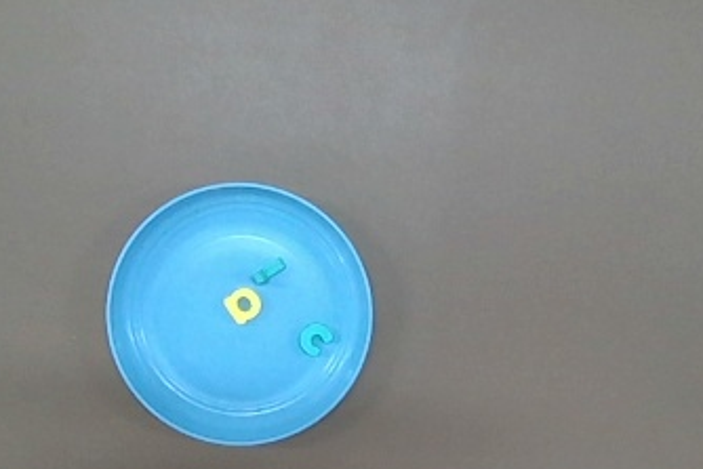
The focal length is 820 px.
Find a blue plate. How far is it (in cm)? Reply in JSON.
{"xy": [182, 375], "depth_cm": 62.6}
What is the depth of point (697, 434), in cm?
65.3
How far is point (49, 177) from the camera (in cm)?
61.8
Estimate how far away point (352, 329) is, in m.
0.62
